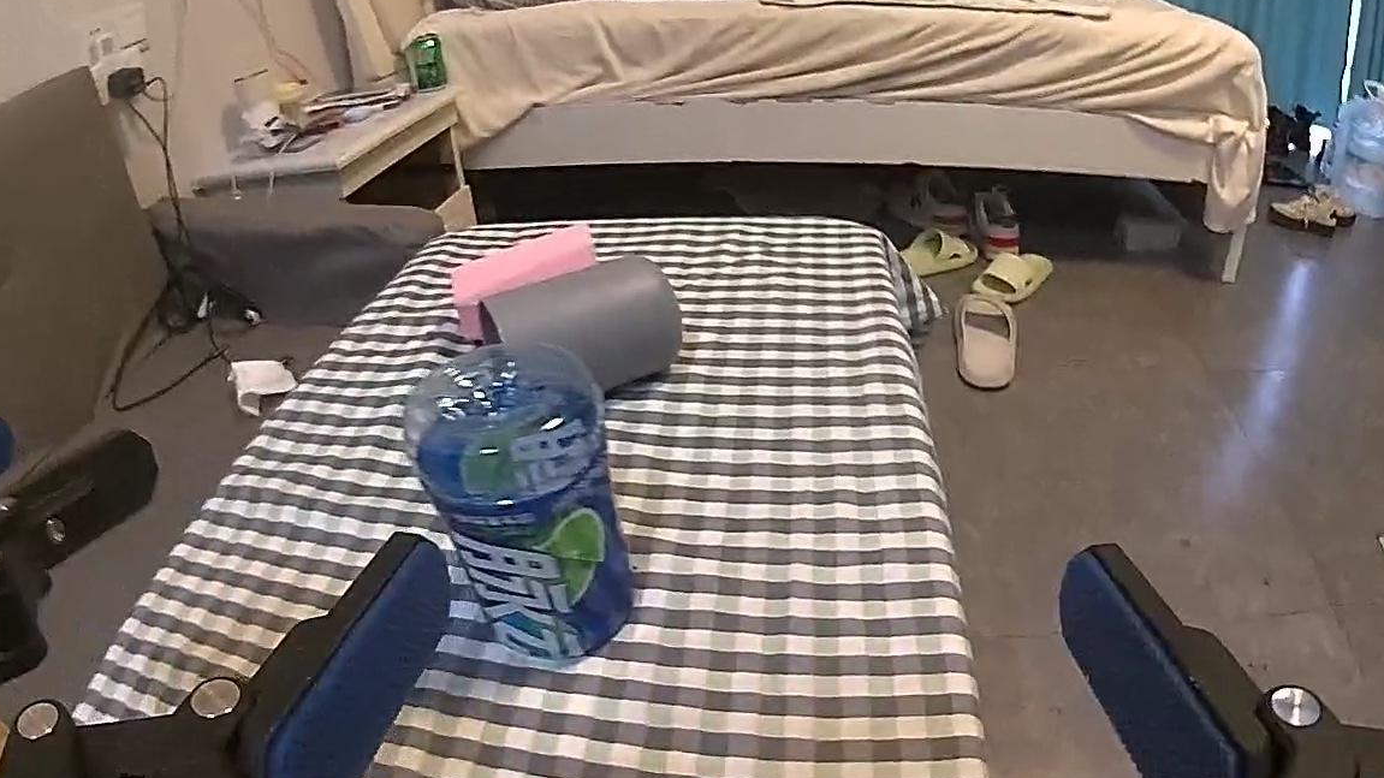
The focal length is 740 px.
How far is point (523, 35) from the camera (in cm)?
147.2
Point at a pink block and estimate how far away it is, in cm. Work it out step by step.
Location: (515, 262)
Opposite edges: (457, 312), (585, 223)
Size in pixels = √((585 − 457)² + (312 − 223)²) = 156 px
True size ≈ 10.0 cm
Depth = focal length × true size ÷ size in pixels = 740 × 10.0 ÷ 156 = 47.4 cm
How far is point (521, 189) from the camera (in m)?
1.892
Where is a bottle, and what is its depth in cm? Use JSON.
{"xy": [502, 425], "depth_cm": 23.1}
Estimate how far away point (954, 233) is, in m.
1.691
